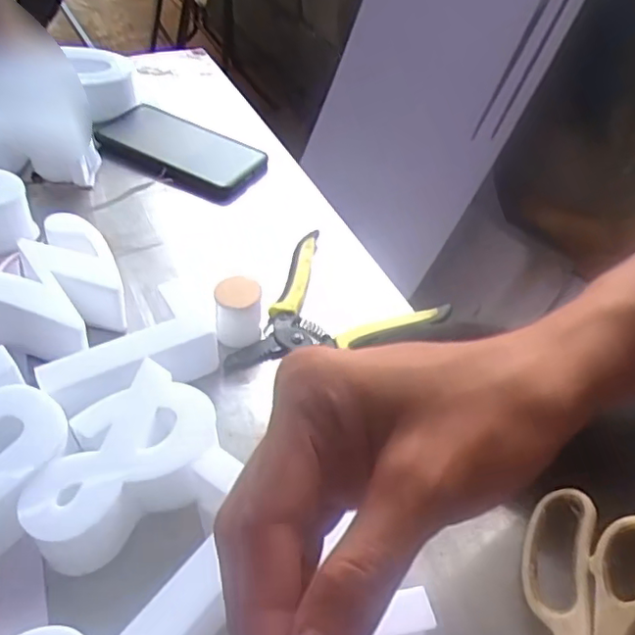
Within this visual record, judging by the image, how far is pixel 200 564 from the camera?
297 millimetres

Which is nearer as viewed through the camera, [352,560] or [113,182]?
[352,560]

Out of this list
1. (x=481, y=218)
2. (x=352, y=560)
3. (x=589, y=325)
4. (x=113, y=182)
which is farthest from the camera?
(x=481, y=218)

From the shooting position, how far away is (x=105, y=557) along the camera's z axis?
33.4 cm

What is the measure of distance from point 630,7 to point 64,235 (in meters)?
0.936

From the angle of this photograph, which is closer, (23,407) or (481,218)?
(23,407)

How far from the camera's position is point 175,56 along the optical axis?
2.573 feet

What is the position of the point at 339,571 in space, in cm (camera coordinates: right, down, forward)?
(0.5, 6.3, 15.4)

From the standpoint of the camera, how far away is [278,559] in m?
0.161

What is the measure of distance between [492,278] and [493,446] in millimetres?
1136

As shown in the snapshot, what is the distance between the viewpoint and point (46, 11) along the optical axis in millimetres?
1880

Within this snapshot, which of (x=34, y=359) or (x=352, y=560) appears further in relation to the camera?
(x=34, y=359)

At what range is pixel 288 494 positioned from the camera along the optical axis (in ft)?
0.545

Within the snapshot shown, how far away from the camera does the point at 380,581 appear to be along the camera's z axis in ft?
0.499

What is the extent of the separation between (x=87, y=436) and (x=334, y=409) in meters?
0.220

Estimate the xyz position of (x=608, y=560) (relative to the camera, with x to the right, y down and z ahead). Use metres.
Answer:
(0.149, 0.124, 0.319)

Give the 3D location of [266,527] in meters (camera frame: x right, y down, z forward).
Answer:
(-0.013, 0.055, 0.163)

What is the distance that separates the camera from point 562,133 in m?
1.104

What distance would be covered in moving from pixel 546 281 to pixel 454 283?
6.98 inches

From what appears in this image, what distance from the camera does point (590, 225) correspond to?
104.0 cm

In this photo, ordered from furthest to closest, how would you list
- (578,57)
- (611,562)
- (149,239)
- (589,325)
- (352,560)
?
(578,57) > (149,239) > (611,562) > (589,325) > (352,560)

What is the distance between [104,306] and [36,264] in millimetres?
54
